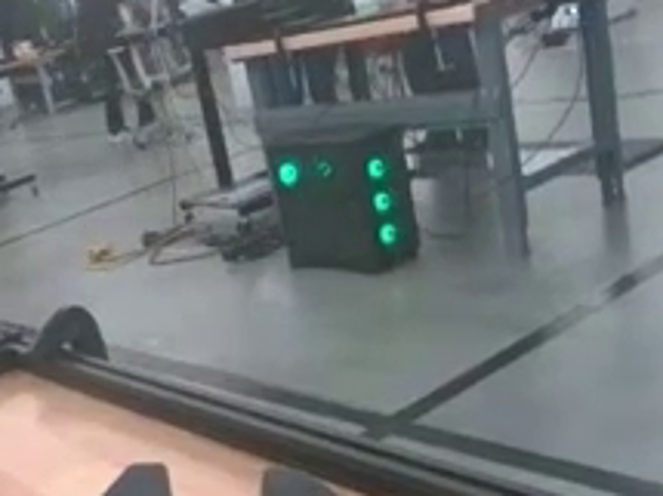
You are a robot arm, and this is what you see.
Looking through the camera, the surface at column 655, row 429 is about 2269mm away.
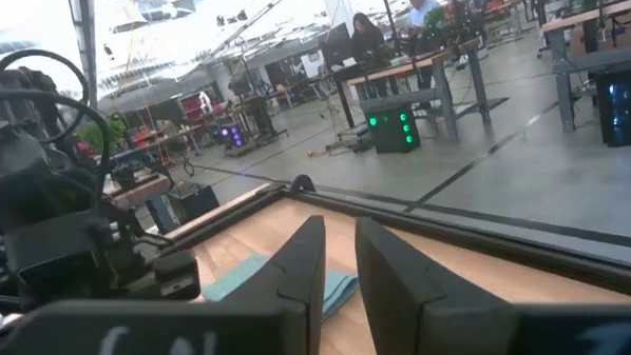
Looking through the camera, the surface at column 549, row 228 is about 1720mm away.
